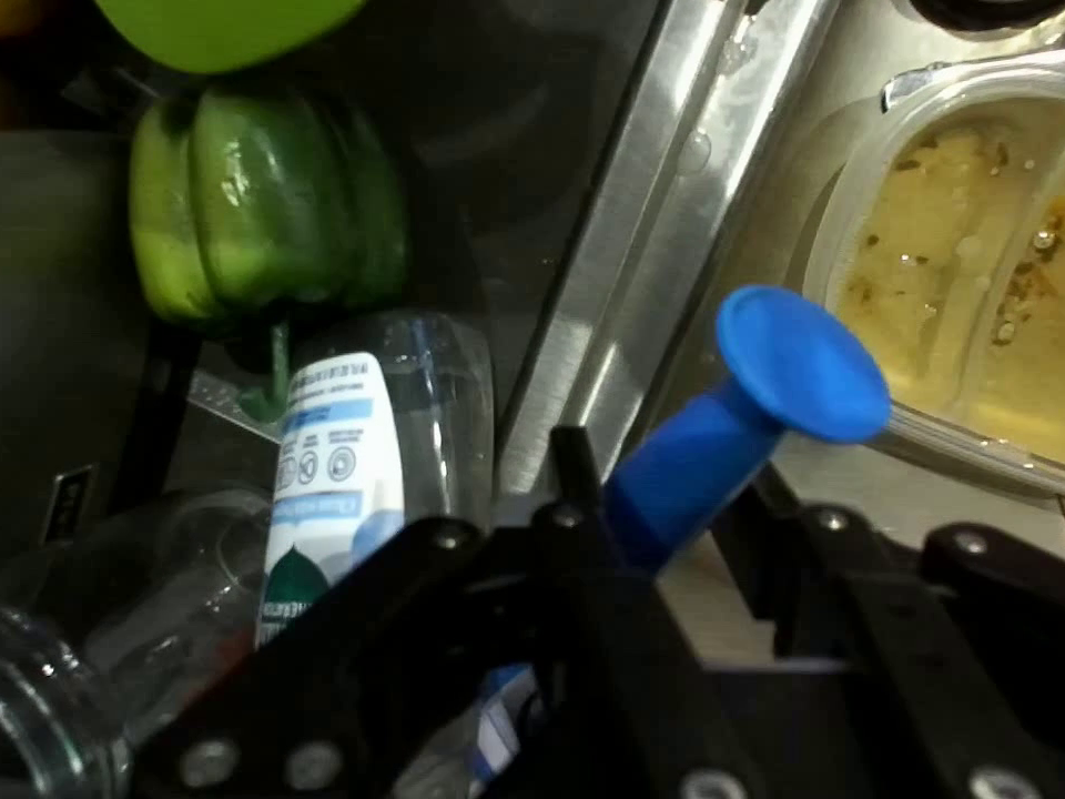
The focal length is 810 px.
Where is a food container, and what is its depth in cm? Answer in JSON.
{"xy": [1013, 256], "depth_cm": 32.5}
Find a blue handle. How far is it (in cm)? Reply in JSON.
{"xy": [805, 386], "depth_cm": 13.8}
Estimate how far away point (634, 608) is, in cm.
9.7
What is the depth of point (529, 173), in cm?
27.4
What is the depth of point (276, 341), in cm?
25.8
